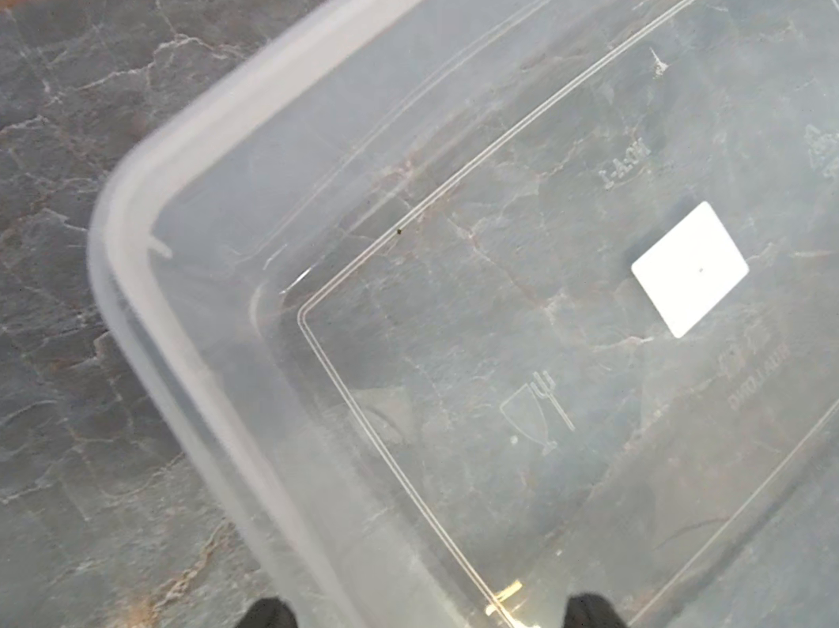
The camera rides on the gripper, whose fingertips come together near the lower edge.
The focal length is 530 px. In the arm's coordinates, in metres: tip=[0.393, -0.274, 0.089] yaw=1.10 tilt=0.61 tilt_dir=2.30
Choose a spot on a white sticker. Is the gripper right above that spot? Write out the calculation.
White sticker: at (693, 266)
Going straight down, the gripper lands at: (361, 522)
Gap right in the picture ≈ 0.121 m
Gap up in the picture ≈ 0.080 m
Picture right, in the arm's axes = (cos(yaw), sin(yaw)) = (cos(1.10), sin(1.10)) = (0.454, 0.891)
Picture up, in the arm's axes = (-sin(yaw), cos(yaw)) = (-0.891, 0.454)
Move = gap right × picture right + gap up × picture up = 0.121 × (0.454, 0.891) + 0.080 × (-0.891, 0.454) = (-0.016, 0.144) m
New position = tip + move = (0.393, -0.274) + (-0.016, 0.144) = (0.377, -0.130) m
Length of the move = √((-0.016)² + 0.144²) = 0.145 m
Lined up (within 0.02 m)? 0.145 ≥ 0.02, so no
